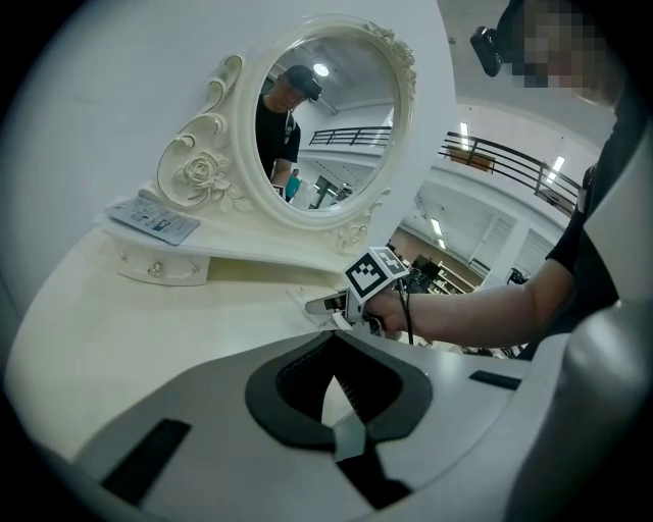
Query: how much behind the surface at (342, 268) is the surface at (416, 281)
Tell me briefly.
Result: 2.2 m farther.
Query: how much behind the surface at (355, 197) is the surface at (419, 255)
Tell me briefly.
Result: 3.9 m farther.
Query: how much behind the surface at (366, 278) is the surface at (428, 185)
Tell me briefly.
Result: 2.3 m farther.
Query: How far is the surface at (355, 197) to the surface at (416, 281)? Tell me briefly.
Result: approx 2.8 m
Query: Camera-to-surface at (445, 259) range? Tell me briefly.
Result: It's about 4.2 m away.
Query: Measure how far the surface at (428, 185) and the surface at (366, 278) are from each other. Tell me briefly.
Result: Roughly 3.3 m in a straight line.
